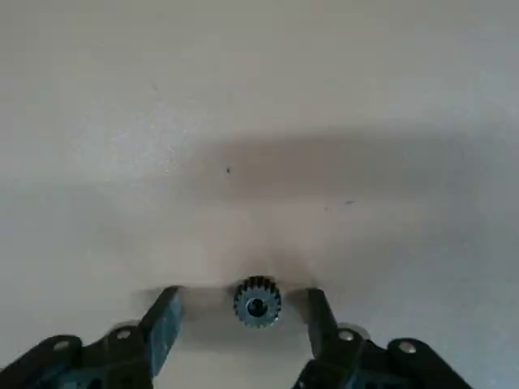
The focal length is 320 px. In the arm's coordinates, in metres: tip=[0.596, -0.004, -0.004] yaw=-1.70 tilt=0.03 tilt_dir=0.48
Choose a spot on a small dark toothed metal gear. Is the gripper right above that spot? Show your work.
Small dark toothed metal gear: pixel (257, 302)
Going straight down, the gripper lands at: (244, 300)
Offset right in the picture ≈ 0.007 m
Offset up in the picture ≈ 0.004 m
Picture right, in the arm's axes = (cos(yaw), sin(yaw)) = (cos(-1.70), sin(-1.70)) = (-0.129, -0.992)
Picture up, in the arm's axes = (-sin(yaw), cos(yaw)) = (0.992, -0.129)
Move = offset right · picture right + offset up · picture up = 0.007 · (-0.129, -0.992) + 0.004 · (0.992, -0.129) = (0.003, -0.007) m
Target = tip + move = (0.596, -0.004) + (0.003, -0.007) = (0.599, -0.011) m
Length of the move = √(0.003² + (-0.007)²) = 0.008 m
Lined up (within 0.02 m)? 0.008 < 0.02, so yes
